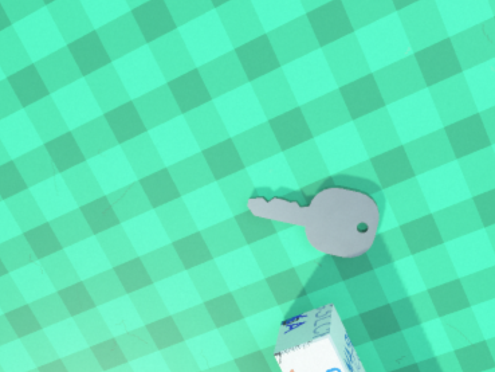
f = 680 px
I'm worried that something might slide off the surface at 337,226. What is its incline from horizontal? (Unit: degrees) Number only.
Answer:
0
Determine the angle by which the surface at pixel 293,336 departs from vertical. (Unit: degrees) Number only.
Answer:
0
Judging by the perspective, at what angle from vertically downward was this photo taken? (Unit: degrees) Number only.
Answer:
18
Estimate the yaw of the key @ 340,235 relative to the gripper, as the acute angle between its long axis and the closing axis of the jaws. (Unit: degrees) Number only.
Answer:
11
